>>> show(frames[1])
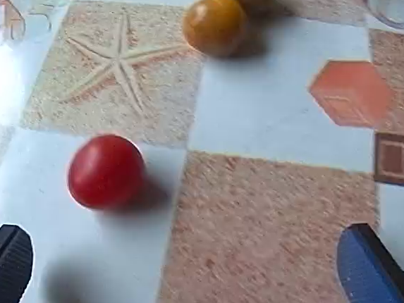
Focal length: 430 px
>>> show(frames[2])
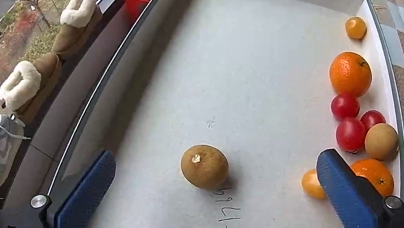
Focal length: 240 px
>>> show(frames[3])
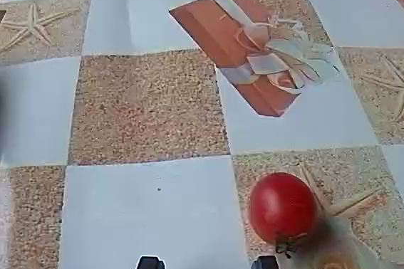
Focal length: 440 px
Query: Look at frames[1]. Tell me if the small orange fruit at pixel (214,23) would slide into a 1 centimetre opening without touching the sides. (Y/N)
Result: N.
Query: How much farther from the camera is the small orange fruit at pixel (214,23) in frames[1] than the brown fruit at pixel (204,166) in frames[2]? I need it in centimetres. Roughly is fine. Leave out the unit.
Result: 2
